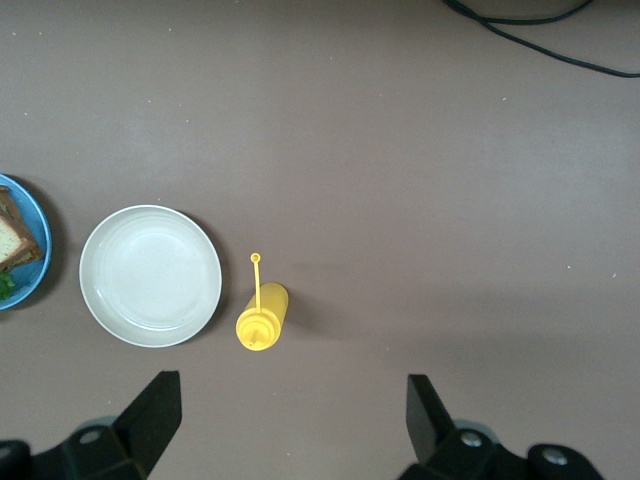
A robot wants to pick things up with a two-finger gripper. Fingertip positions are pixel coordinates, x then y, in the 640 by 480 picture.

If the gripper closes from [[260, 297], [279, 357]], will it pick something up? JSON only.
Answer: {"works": false, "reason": "slips"}

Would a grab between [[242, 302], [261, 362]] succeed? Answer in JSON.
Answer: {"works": true}

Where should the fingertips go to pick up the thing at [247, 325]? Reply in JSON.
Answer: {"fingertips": [[243, 284], [262, 359]]}

